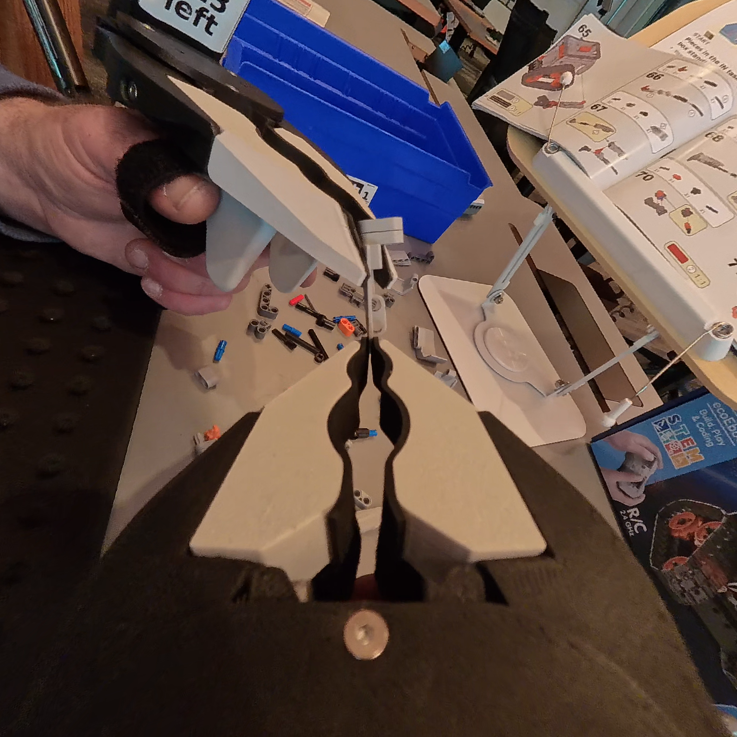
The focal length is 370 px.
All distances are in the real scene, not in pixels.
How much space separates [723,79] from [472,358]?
11.32 inches

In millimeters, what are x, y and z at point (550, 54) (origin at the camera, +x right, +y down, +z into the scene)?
(178, -307, 373)

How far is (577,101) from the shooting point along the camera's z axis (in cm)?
32.8

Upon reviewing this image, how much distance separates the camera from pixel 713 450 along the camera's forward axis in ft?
1.036

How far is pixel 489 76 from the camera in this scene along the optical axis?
248.3cm

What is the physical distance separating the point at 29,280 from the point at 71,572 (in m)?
0.165

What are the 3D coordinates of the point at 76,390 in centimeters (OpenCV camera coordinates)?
(-15.3, 1.2, 19.6)

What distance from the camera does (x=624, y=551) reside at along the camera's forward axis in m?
0.063

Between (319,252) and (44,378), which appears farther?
(44,378)

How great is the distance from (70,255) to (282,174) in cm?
19.6

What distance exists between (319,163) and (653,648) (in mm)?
181

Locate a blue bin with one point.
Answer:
[359, 115]

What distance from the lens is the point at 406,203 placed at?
449 mm

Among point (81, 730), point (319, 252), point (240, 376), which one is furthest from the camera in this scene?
point (240, 376)

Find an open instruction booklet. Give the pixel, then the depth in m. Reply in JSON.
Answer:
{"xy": [695, 149], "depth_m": 0.291}

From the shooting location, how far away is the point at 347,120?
0.356 meters

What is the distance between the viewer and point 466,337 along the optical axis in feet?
1.378

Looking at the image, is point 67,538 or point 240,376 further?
point 240,376

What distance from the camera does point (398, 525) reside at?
0.074 meters
